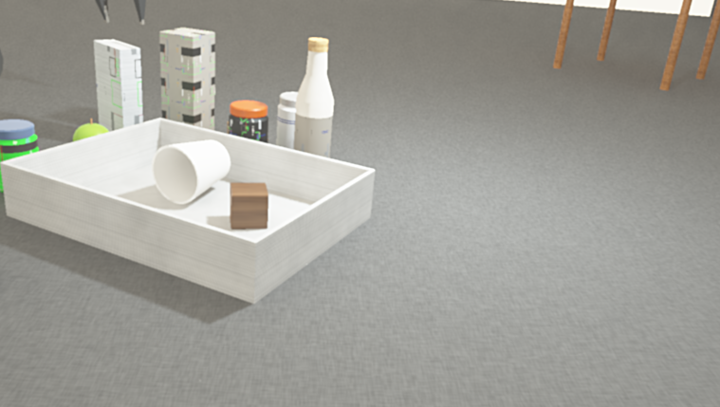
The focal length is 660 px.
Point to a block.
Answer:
(249,206)

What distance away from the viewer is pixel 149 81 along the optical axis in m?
1.683

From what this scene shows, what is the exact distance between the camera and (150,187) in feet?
3.327

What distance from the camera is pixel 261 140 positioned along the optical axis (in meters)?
1.077

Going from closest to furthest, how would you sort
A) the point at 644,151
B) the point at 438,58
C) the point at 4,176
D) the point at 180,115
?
the point at 4,176, the point at 180,115, the point at 644,151, the point at 438,58

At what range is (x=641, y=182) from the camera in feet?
4.113

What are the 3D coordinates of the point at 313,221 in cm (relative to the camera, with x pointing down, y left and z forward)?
(2.2, 5.7, 81.8)

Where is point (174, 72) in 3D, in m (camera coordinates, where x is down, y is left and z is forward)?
(-0.230, 0.327, 1.165)

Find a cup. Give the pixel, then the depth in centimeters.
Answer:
(182, 173), 100.9 centimeters

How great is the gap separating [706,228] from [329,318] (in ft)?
2.242

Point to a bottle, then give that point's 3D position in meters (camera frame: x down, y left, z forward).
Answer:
[314, 104], at (-0.154, 0.071, 1.035)

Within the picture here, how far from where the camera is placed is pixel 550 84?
2.094m

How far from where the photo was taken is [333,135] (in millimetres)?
1372

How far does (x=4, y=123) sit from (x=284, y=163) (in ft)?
1.319

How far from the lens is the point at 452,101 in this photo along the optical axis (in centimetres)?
176.4

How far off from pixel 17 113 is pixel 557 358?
3.764 feet

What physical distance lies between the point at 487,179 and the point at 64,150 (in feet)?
2.282

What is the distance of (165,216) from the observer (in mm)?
753

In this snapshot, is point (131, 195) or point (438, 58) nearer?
point (131, 195)

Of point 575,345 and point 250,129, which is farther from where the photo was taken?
point 250,129

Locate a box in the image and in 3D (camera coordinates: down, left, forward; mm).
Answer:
(118,84), at (-202, 412, 1126)
